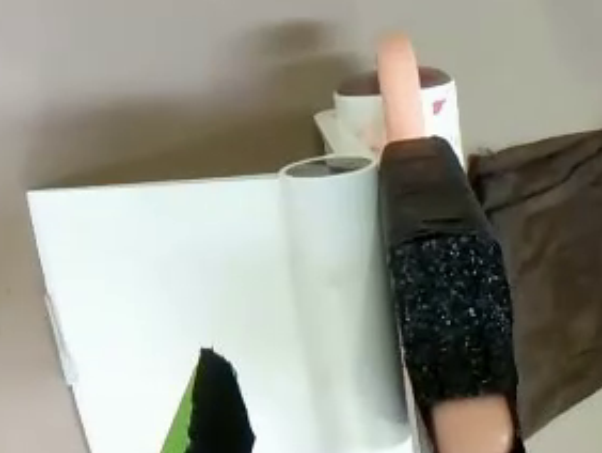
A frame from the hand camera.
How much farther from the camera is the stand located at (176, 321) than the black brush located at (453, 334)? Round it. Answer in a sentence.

The camera's distance to the stand located at (176, 321) is greater than its distance to the black brush located at (453, 334) by 9 cm.

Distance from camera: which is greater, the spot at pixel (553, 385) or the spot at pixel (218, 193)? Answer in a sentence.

Of the two, the spot at pixel (553, 385) and the spot at pixel (218, 193), the farther is the spot at pixel (553, 385).

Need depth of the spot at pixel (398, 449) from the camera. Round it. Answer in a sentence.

The depth at the spot at pixel (398, 449) is 21 cm.

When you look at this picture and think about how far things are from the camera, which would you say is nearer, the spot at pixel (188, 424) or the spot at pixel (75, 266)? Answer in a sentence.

Depth-wise, of the spot at pixel (188, 424) and the spot at pixel (75, 266), the nearer is the spot at pixel (188, 424).

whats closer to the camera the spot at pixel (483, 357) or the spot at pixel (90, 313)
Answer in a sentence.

Comparing how far the spot at pixel (483, 357) and the spot at pixel (90, 313) are from the camera, the nearer is the spot at pixel (483, 357).

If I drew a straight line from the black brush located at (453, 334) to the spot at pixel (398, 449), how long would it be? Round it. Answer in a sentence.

The black brush located at (453, 334) and the spot at pixel (398, 449) sit about 9 cm from each other.

